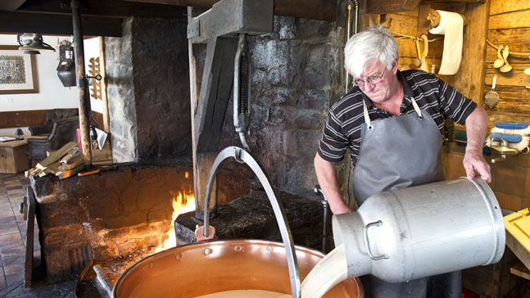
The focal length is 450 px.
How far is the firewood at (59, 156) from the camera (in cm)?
427.3
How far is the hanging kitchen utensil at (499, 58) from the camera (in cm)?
377.1
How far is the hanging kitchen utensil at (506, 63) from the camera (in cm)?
373.6
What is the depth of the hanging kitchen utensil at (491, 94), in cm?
388.9
